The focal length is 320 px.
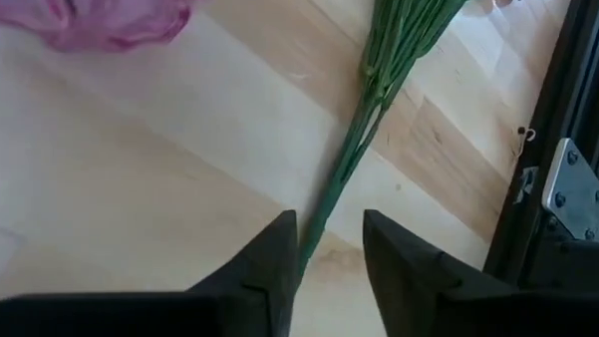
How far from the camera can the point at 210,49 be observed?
11.3 cm

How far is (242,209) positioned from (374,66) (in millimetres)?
87

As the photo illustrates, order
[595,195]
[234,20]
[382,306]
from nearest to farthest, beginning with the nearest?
[382,306] < [234,20] < [595,195]

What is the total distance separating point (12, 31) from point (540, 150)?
0.268m

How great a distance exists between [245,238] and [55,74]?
79 millimetres

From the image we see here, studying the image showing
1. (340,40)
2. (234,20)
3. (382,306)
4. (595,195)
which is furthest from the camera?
(595,195)

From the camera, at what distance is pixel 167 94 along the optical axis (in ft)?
0.351

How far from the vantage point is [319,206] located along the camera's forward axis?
138mm

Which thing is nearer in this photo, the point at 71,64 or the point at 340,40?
the point at 71,64

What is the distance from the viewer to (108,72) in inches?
3.87

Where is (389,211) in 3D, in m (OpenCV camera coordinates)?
(0.044, 0.021, 0.158)

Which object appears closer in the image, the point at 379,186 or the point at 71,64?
the point at 71,64

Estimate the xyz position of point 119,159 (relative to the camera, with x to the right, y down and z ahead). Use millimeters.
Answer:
(-56, -3, 101)

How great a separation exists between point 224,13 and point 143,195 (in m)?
0.069

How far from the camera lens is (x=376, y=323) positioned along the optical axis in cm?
15.7

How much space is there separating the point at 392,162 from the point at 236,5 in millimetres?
98

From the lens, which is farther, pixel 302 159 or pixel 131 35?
pixel 302 159

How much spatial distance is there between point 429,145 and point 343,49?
0.230 feet

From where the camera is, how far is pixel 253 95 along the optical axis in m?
0.122

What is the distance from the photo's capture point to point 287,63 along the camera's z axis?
0.128 m

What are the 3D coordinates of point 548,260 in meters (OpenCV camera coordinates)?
(0.137, 0.051, 0.175)

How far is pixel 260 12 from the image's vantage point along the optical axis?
122 millimetres

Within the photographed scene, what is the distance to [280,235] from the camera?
8.3cm
